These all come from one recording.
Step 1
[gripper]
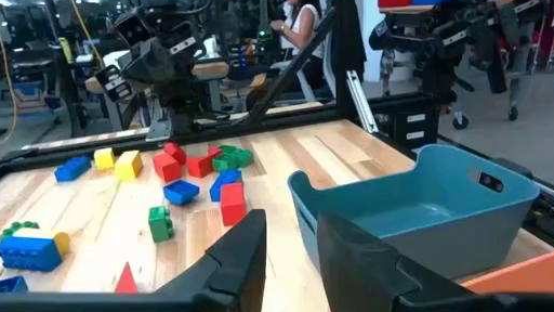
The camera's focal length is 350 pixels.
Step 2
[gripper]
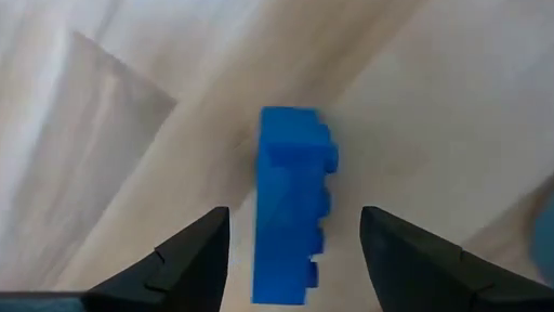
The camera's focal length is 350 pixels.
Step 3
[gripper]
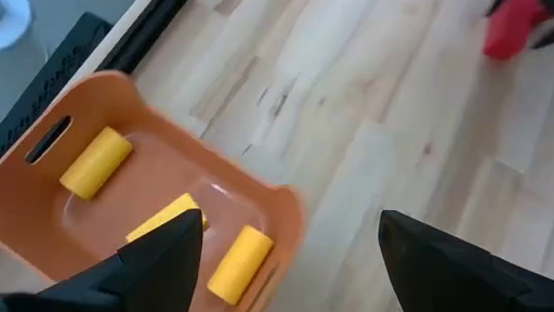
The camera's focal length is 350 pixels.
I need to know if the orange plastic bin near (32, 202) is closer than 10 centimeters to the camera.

No.

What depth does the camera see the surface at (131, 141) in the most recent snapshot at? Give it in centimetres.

The distance between the camera and the surface at (131, 141) in the most recent snapshot comes out to 31.9 centimeters.

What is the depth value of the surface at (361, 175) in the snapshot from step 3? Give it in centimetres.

The surface at (361, 175) in the snapshot from step 3 has a depth from the camera of 34.8 centimeters.

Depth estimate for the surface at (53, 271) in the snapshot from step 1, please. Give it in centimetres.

The depth of the surface at (53, 271) in the snapshot from step 1 is 33.4 centimeters.

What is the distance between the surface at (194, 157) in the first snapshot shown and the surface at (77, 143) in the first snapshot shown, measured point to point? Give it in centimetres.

As the crow flies, the surface at (194, 157) in the first snapshot shown to the surface at (77, 143) in the first snapshot shown is 26.0 centimeters.

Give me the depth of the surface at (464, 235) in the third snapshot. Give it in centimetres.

As far as I can tell, the surface at (464, 235) in the third snapshot is 34.3 centimeters from the camera.

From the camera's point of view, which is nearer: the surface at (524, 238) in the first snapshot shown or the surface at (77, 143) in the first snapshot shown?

Depth-wise, of the surface at (524, 238) in the first snapshot shown and the surface at (77, 143) in the first snapshot shown, the nearer is the surface at (524, 238) in the first snapshot shown.

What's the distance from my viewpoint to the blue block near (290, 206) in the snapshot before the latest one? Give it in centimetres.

The distance between the camera and the blue block near (290, 206) in the snapshot before the latest one comes out to 10.4 centimeters.

